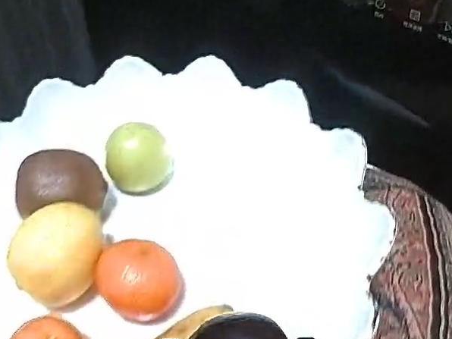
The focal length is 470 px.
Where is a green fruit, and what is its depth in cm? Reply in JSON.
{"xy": [139, 157], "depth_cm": 30.6}
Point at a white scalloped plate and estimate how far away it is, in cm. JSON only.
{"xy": [275, 193], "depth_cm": 30.3}
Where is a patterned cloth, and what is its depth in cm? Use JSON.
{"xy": [442, 315], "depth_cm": 26.8}
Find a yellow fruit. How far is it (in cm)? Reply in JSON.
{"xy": [55, 263], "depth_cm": 24.1}
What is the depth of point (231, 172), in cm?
32.2
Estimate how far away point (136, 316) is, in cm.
25.1
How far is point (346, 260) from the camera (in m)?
0.24
